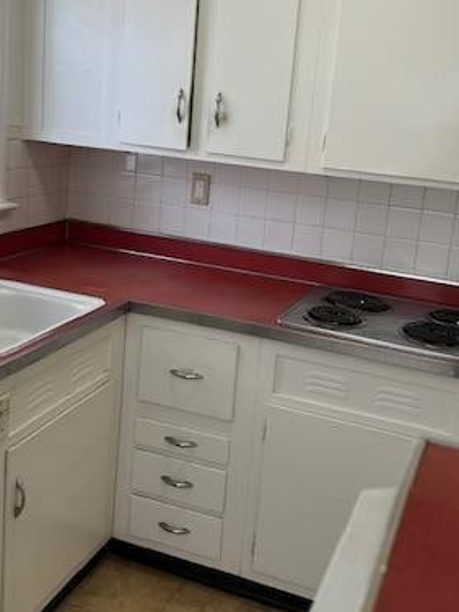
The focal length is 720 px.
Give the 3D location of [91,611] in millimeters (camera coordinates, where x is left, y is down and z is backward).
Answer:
(424, 932, -2319)

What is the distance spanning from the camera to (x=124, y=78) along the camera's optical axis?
240 cm

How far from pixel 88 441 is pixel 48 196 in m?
1.06

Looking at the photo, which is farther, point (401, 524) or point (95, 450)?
point (95, 450)

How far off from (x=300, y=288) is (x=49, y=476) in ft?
3.45

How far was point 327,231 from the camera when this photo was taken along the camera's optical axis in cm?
258

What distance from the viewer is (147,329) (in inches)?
90.6

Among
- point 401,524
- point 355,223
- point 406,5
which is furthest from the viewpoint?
point 355,223

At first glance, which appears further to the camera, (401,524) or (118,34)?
(118,34)

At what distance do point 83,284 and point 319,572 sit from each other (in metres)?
1.17

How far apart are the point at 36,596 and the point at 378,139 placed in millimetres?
1653

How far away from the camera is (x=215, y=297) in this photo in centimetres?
239

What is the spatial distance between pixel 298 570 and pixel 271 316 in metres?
0.79

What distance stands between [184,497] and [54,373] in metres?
0.69

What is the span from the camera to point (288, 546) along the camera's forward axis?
2.32 metres

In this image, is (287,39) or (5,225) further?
(5,225)

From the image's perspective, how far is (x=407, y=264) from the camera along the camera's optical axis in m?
2.51

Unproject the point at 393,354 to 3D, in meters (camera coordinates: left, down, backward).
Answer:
(-0.45, 0.13, -2.04)

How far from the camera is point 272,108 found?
2260 mm

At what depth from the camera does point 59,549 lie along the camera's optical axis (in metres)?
2.19

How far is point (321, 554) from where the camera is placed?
2286 millimetres

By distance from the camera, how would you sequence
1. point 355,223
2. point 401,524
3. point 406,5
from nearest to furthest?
point 401,524 < point 406,5 < point 355,223

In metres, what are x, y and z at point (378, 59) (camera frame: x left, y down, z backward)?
(-0.44, -0.73, -2.11)
